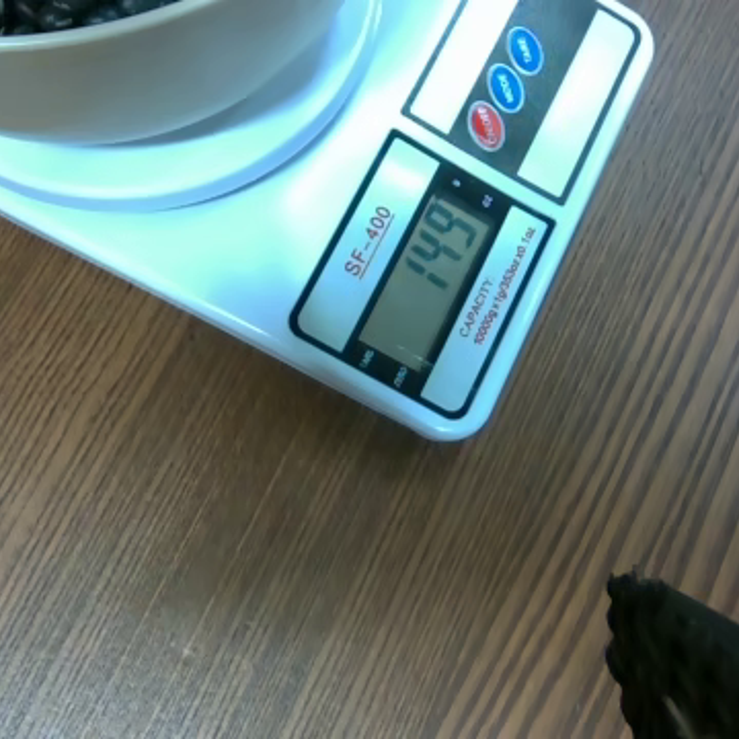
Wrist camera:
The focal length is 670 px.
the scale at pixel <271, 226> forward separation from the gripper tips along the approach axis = 0.112 m.
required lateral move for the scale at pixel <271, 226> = Left.
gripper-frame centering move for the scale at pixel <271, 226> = Left: 0.011 m, up: 0.027 m.
